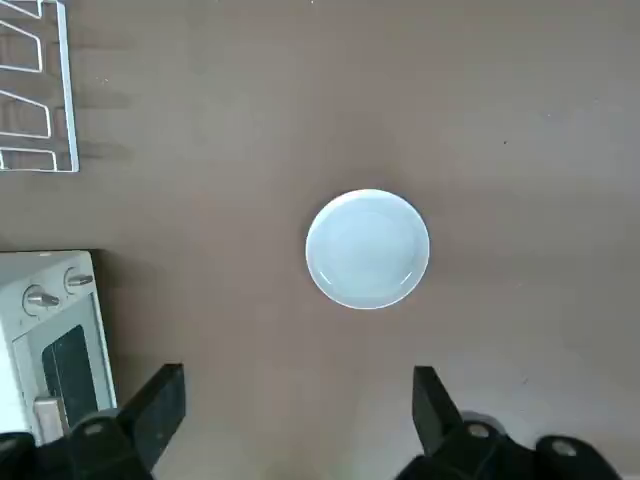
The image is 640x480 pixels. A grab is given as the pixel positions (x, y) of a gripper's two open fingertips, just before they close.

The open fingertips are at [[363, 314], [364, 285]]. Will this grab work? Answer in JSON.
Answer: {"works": true}

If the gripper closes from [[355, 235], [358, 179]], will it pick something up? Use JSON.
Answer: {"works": true}

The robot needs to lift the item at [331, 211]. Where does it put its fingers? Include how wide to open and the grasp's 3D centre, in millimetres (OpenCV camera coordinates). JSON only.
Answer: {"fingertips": [[357, 184], [369, 233]], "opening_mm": 76, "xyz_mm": [63, -55, 588]}

